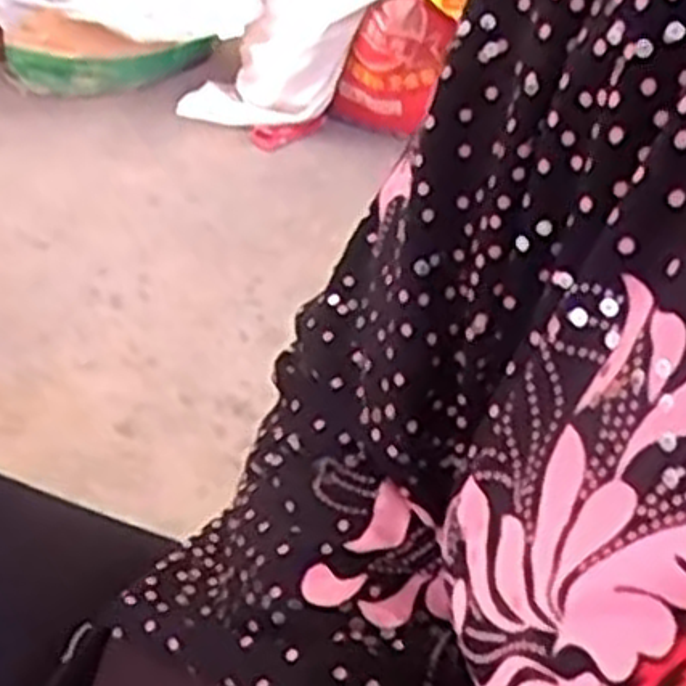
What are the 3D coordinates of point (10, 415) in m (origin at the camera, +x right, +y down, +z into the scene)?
(-0.332, 0.072, 1.086)

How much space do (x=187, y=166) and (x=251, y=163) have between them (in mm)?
90

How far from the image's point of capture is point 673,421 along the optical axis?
199 mm

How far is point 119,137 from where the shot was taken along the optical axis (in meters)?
1.531

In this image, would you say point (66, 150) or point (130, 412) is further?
point (66, 150)

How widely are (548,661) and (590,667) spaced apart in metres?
0.011

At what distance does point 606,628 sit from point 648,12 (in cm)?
11.8

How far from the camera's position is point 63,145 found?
1.501 meters

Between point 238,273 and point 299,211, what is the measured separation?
0.145m

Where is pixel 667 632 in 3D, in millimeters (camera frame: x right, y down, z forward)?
(55, 49, 192)

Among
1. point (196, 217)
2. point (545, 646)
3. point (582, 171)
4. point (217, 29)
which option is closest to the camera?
point (545, 646)

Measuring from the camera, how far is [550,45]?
0.247m

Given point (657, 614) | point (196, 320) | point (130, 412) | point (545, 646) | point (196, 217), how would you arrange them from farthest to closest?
point (196, 217)
point (196, 320)
point (130, 412)
point (545, 646)
point (657, 614)

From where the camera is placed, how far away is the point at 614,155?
0.752 ft

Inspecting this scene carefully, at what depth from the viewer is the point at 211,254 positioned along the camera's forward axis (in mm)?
1331

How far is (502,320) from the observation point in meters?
0.271

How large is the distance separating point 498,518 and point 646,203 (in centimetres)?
7.4

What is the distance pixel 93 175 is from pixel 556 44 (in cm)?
123.9

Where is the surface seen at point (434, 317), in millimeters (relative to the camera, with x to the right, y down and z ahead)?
(23, -7, 284)

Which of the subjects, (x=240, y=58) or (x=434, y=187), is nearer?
(x=434, y=187)

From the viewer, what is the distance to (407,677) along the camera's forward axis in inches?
11.55

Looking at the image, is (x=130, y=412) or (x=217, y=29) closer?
(x=130, y=412)

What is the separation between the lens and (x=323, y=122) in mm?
1583
